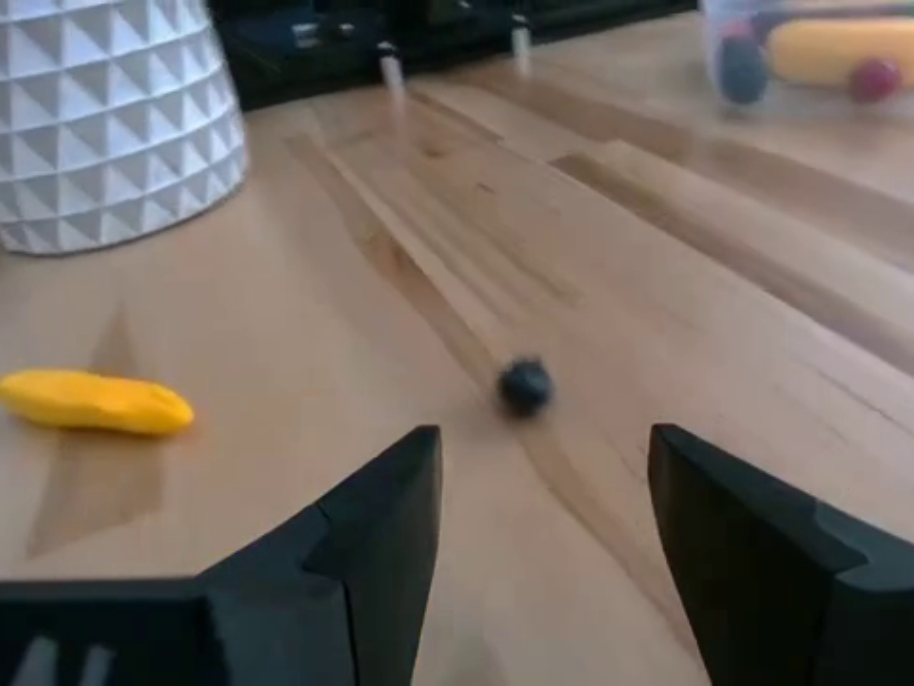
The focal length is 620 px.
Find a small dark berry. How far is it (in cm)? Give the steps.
Position in the image: (524, 383)
Edge pixels: (510, 366), (539, 409)
Size in pixels = sqrt((539 - 510)^2 + (409 - 366)^2) = 52 px
Physical size: about 1.3 cm
Distance from the camera = focal length * physical size / size in pixels = 620 * 1.3 / 52 = 15.5 cm
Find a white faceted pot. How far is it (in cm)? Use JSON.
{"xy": [61, 98], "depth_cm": 23.4}
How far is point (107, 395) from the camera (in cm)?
16.6
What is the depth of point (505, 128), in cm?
34.5
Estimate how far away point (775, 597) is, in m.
0.067
